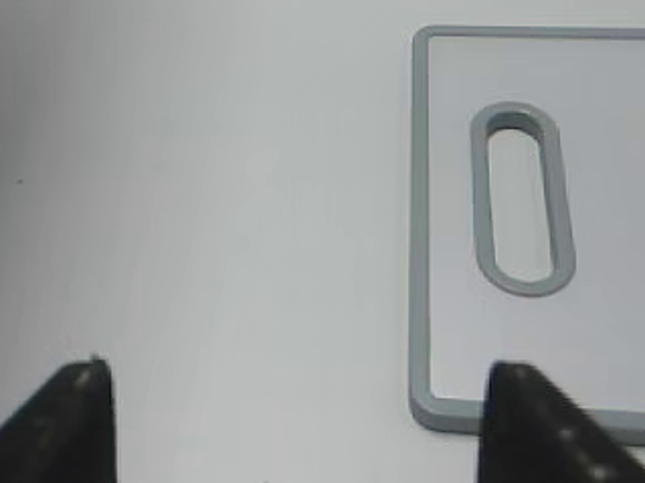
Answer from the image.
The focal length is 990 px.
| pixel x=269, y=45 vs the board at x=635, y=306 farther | pixel x=269, y=45 |
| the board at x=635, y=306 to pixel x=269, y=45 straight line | 23.3 cm |
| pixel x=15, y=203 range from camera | 46.4 cm |
